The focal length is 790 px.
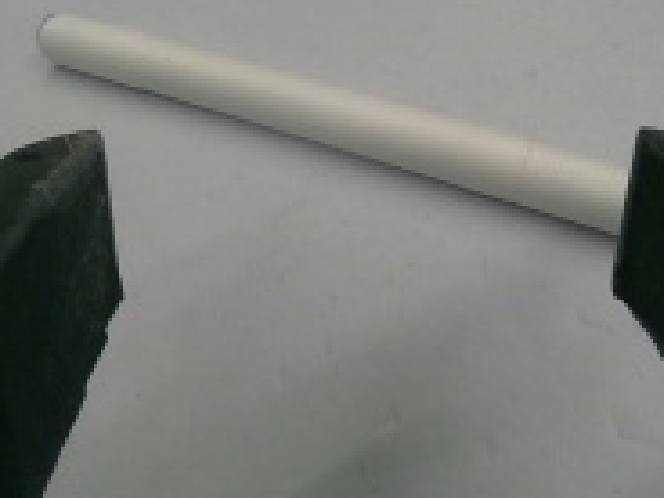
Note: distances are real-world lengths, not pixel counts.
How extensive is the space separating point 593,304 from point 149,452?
0.085 m

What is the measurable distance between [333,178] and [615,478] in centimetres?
7.9

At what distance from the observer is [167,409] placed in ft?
0.467

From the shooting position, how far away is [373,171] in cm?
16.7

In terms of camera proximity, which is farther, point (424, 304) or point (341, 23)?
point (341, 23)

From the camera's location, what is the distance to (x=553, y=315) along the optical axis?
0.476 ft

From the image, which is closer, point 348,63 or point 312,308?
point 312,308

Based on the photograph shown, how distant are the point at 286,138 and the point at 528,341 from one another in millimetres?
69

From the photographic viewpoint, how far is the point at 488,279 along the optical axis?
0.151m

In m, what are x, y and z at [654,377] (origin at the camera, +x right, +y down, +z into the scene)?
(0.056, 0.022, 0.137)

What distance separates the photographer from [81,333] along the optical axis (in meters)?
0.095

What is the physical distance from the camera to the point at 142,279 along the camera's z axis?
6.21 inches

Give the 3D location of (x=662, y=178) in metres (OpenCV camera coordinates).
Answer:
(0.041, -0.009, 0.097)

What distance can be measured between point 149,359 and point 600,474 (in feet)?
0.271

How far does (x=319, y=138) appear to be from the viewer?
16.8cm

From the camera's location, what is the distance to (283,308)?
0.151m

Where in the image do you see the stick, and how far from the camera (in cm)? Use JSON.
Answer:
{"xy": [330, 124], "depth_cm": 16.5}

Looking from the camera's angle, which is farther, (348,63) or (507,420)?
(348,63)
